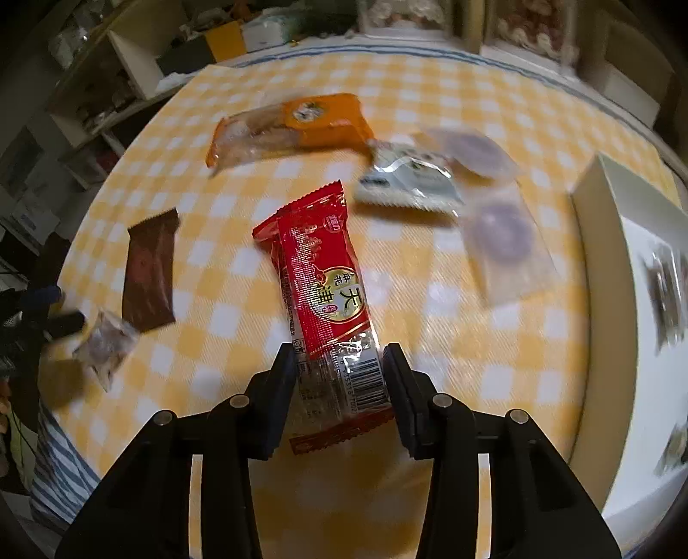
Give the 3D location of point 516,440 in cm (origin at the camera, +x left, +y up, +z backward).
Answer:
(-4.8, -4.3, -5.0)

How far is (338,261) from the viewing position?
0.12 metres

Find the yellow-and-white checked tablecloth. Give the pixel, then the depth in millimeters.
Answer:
(430,103), 187 millimeters

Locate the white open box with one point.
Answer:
[602, 207]

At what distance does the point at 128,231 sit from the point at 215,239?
0.09 m

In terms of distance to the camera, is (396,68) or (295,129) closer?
(295,129)

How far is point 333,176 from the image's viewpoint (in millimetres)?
168

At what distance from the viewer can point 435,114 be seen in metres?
0.18

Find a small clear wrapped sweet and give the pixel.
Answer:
(105, 344)

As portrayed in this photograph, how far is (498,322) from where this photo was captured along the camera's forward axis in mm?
123

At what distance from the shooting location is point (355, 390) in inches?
3.89

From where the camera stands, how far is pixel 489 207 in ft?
0.46

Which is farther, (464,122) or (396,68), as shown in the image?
(396,68)

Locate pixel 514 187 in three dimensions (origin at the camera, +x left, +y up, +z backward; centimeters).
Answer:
(-11.7, 6.3, -14.2)

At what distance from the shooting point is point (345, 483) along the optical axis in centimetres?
10.4

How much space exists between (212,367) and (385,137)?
0.20 meters

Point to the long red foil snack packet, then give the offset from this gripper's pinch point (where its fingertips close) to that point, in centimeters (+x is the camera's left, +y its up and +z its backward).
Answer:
[320,275], offset (0.9, 3.9, 1.6)

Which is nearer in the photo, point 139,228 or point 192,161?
point 139,228

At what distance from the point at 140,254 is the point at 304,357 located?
0.15 metres

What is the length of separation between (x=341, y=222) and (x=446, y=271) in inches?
2.46

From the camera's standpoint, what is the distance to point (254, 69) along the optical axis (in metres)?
0.26
